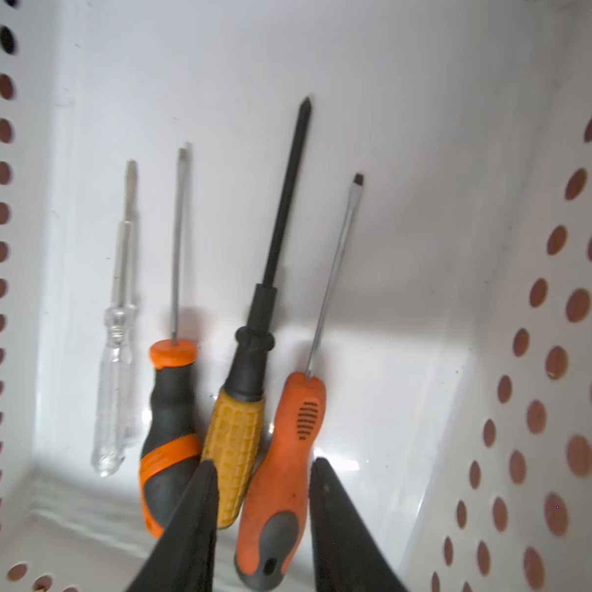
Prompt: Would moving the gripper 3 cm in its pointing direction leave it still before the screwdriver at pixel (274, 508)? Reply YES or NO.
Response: NO.

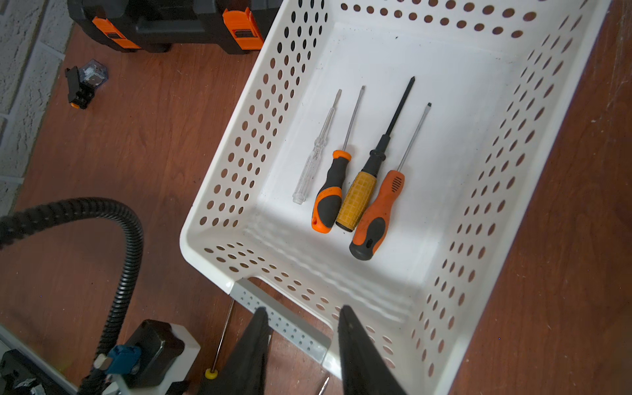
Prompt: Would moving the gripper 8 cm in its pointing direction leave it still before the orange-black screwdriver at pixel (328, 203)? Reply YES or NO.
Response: YES.

